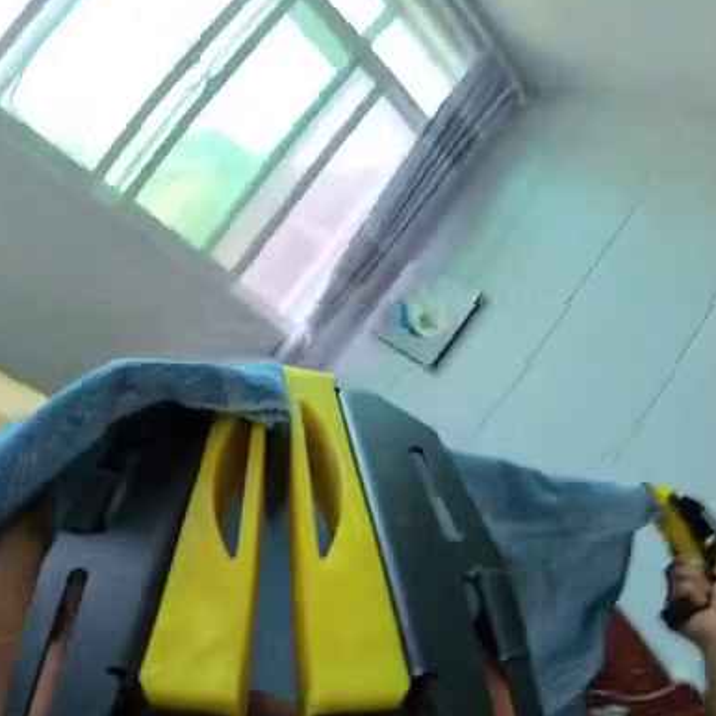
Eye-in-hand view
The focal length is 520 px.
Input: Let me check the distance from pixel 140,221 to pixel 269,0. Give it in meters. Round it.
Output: 1.6 metres
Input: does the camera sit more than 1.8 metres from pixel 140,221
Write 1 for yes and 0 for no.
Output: 1
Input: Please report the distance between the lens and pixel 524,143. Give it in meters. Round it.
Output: 3.6 metres
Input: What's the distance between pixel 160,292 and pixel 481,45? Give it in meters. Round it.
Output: 2.9 metres
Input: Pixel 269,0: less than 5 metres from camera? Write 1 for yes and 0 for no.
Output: 1
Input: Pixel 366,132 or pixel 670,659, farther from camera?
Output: Pixel 366,132
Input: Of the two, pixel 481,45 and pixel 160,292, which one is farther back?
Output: Pixel 481,45
